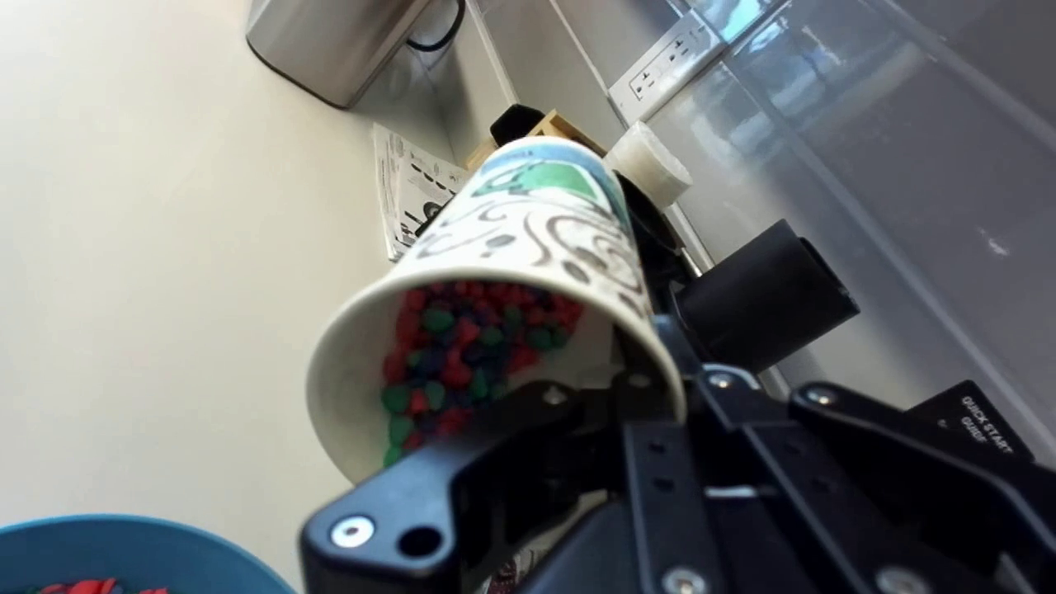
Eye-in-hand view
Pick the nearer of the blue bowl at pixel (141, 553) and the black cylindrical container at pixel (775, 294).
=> The blue bowl
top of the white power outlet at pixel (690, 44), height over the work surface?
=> Approx. 301 mm
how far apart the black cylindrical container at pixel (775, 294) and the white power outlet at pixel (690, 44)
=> Approx. 341 mm
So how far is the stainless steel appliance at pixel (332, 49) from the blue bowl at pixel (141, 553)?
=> Approx. 507 mm
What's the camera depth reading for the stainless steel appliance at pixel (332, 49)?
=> Approx. 595 mm
